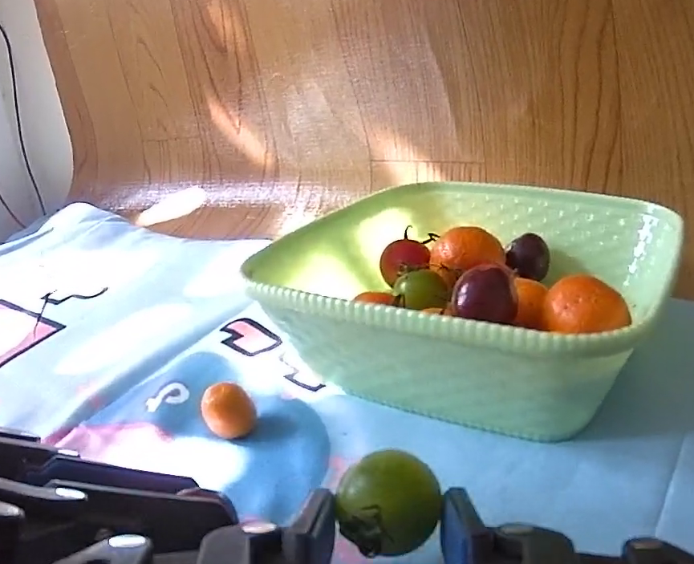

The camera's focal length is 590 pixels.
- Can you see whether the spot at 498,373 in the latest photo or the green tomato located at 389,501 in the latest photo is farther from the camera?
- The spot at 498,373 in the latest photo.
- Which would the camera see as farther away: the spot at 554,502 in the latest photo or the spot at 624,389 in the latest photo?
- The spot at 624,389 in the latest photo.
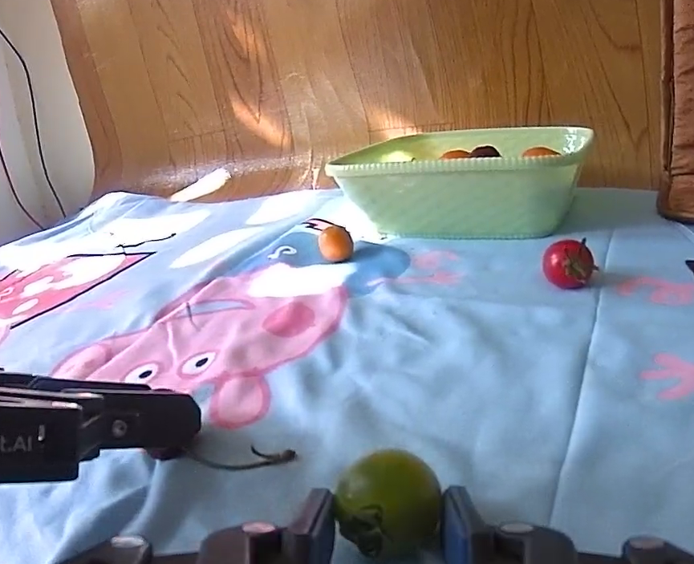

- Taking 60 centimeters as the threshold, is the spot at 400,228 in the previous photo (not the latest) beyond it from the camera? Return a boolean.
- False
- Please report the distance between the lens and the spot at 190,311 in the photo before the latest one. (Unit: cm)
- 35.4 centimeters.
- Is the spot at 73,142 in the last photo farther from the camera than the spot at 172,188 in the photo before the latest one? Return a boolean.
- True
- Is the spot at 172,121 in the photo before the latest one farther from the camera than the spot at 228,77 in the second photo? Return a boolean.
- False
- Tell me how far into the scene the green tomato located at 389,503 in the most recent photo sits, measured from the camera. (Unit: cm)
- 13.3 centimeters.
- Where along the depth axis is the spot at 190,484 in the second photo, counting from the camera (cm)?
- 19.7 centimeters.
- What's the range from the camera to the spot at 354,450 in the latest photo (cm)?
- 19.8 centimeters.
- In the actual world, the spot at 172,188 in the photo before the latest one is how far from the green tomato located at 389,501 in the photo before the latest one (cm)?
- 47.9 centimeters.
